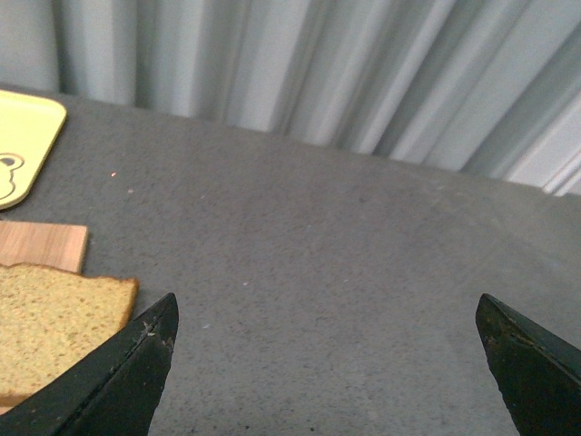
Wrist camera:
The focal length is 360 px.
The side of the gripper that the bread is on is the left.
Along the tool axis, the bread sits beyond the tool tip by 141 millimetres.
